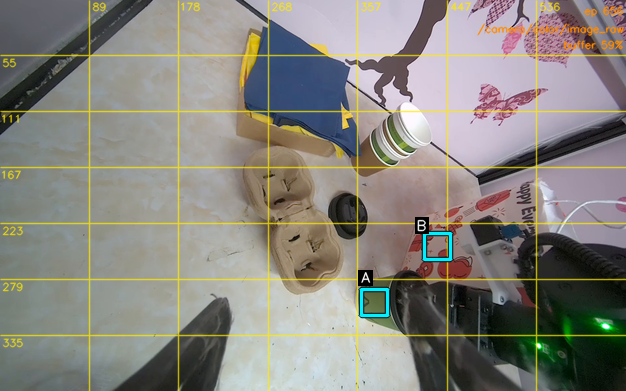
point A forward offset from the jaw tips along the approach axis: 18.1 cm
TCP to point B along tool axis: 28.2 cm
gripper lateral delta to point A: right 9.8 cm
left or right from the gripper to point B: right
